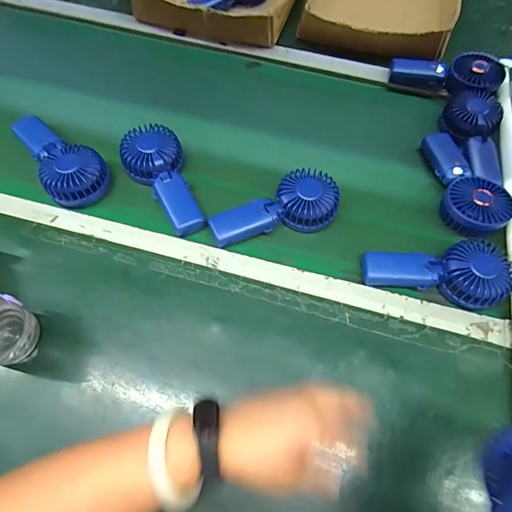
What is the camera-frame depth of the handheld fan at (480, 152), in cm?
57.1
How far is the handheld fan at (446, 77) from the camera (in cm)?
62.3
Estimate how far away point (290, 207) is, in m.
0.476
